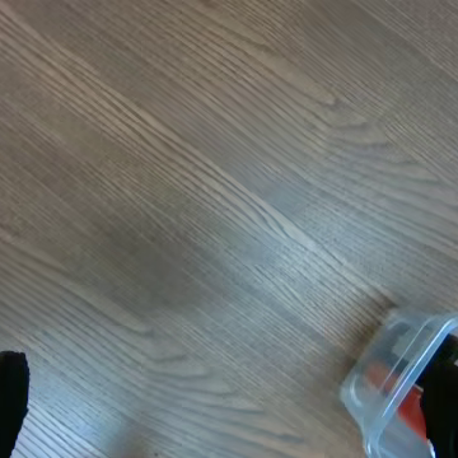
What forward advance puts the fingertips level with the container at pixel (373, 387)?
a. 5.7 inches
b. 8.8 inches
b.
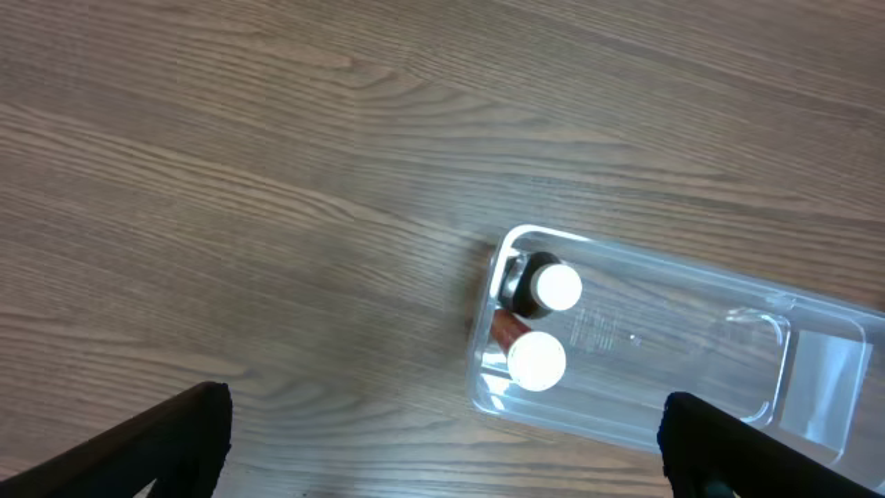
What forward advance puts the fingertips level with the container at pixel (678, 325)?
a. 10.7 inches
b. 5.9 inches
a.
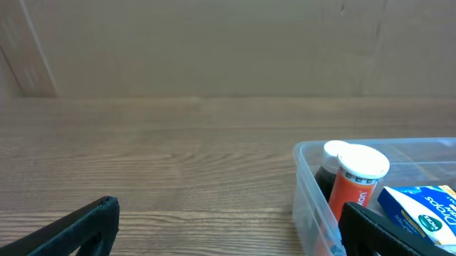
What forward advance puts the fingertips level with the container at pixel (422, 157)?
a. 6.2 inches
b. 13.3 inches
a.
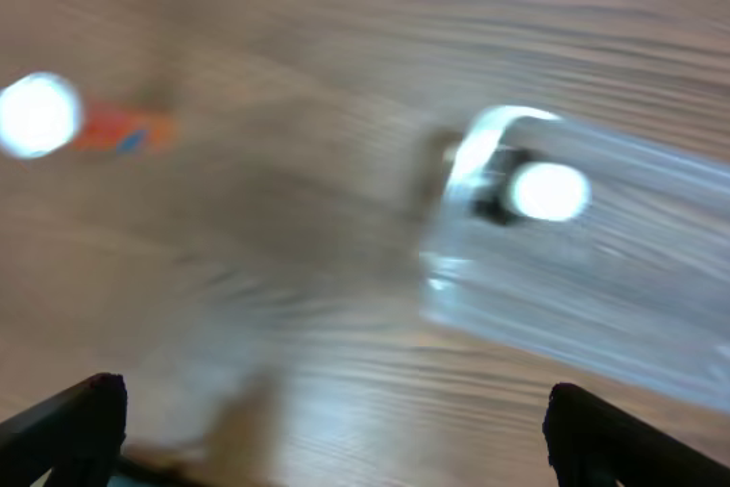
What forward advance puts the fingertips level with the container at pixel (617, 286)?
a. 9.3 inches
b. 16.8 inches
a.
